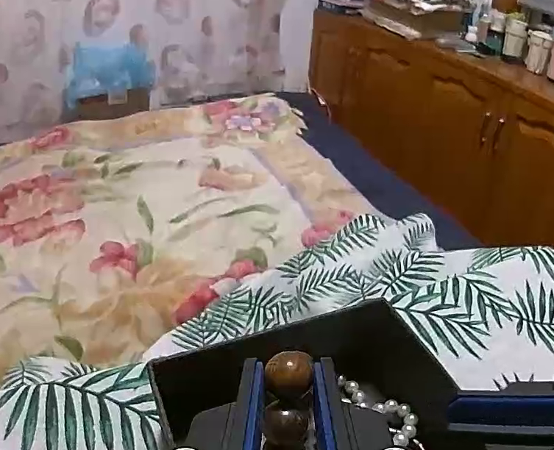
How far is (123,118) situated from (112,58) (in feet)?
2.17

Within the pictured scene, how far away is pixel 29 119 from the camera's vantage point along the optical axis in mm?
1690

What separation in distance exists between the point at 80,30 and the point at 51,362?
5.091 feet

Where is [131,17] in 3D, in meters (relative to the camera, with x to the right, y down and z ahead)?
(-0.611, -0.881, 1.696)

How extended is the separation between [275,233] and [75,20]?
55.55 inches

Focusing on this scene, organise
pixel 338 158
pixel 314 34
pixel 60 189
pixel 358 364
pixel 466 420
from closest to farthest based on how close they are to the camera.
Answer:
1. pixel 466 420
2. pixel 358 364
3. pixel 60 189
4. pixel 338 158
5. pixel 314 34

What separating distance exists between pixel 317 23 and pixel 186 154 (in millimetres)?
1291

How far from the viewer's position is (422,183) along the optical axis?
1649mm

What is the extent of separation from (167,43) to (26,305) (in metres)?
1.49

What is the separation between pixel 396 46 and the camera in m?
1.61

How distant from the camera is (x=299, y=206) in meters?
0.94

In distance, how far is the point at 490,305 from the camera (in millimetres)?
314

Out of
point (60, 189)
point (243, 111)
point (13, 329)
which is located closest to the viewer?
point (13, 329)

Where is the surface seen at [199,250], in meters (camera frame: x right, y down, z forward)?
(-0.137, 0.044, 0.796)

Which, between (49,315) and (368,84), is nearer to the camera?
(49,315)

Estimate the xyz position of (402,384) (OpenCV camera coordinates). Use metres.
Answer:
(0.066, 0.084, 0.223)

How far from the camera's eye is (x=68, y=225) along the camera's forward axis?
0.84 m

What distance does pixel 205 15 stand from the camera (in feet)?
5.93

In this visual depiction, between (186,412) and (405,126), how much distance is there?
1.63 meters

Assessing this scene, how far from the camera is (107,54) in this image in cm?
170.6

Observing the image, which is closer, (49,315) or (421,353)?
(421,353)

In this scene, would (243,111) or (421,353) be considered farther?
(243,111)

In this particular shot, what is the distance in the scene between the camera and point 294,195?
974 millimetres
